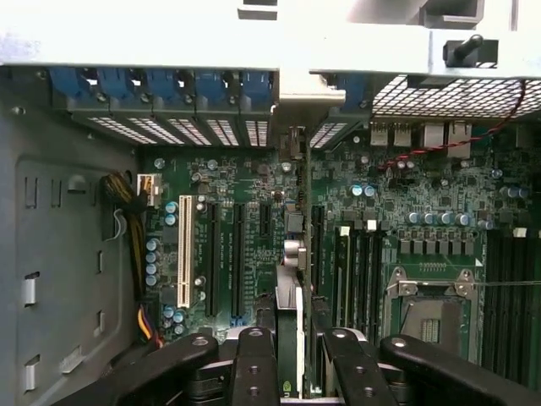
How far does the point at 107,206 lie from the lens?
0.707ft

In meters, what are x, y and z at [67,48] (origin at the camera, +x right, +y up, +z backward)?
(-0.069, 0.054, -0.113)

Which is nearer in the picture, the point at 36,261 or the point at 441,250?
the point at 36,261

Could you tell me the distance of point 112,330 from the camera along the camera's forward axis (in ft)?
0.74

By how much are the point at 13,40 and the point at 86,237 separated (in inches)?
4.33

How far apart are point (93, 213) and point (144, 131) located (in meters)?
0.06

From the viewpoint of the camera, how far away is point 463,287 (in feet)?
0.86

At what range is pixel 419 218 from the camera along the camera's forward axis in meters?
0.26

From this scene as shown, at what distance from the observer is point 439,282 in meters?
0.26

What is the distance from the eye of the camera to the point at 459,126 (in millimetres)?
236

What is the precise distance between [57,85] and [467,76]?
165mm

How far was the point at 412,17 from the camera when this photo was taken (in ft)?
0.91

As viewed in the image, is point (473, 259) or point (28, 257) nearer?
point (28, 257)

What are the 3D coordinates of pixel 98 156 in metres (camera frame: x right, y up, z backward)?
(-0.104, 0.031, -0.200)

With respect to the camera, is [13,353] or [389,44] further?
[13,353]

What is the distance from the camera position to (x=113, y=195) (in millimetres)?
194

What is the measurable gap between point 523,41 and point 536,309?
24.6cm

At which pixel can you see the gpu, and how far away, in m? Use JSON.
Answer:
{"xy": [291, 326], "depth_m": 0.132}
